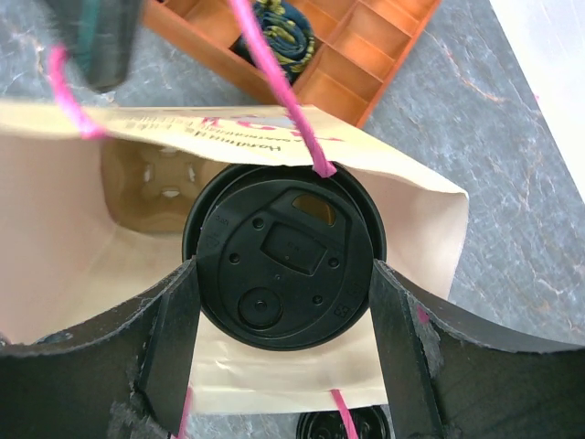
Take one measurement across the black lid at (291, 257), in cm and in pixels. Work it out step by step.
True size ≈ 7.9 cm
Edges: (182, 256), (372, 259)
Size in pixels = √((372 - 182)² + (259 - 256)²) = 190 px
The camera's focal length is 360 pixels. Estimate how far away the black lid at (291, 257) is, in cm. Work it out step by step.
Depth = focal length × true size / size in pixels = 360 × 7.9 / 190 = 15.0 cm
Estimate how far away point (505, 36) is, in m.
0.552
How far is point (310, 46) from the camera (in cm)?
39.5
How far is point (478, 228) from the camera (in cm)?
46.5
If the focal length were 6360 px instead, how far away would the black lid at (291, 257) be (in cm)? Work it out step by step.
Depth = focal length × true size / size in pixels = 6360 × 7.9 / 190 = 264.4 cm
